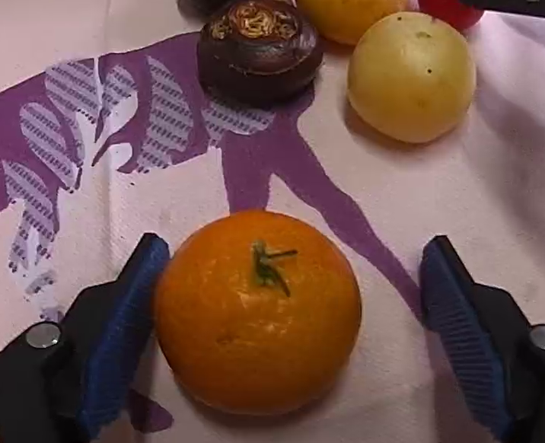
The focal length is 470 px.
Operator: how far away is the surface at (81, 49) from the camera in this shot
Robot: 16.6 cm
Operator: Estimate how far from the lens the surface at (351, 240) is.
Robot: 13.2 cm
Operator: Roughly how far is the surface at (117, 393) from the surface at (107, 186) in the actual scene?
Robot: 7.4 cm
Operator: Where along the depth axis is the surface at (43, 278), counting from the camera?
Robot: 12.6 cm
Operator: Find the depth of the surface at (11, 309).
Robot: 12.2 cm
